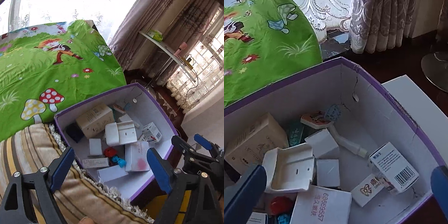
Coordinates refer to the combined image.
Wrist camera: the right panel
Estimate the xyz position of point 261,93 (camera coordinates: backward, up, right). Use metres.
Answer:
(-0.282, 0.028, -0.112)

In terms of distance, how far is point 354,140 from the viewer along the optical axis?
0.351 m

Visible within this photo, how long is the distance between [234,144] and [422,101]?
37.2 centimetres

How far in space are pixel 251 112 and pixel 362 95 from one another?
182 mm

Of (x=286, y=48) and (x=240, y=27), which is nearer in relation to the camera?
(x=286, y=48)

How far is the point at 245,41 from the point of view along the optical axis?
0.387 metres

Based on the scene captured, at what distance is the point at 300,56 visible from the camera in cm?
33.4

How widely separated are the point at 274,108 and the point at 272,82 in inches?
1.74

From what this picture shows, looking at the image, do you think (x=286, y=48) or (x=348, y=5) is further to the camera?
(x=348, y=5)

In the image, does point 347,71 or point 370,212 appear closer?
point 370,212

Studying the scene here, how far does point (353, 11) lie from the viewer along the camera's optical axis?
1.014 m

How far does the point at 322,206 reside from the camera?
0.715 ft

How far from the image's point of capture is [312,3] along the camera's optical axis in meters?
0.925

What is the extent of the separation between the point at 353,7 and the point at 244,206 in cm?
111.9

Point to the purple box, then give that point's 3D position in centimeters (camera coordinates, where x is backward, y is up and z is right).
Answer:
(409, 122), at (-24.2, -1.3, 9.3)

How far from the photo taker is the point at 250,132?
28.4 centimetres

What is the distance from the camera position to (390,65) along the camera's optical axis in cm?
121.0

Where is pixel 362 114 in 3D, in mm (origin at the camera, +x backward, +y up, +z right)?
(-353, -5, 47)
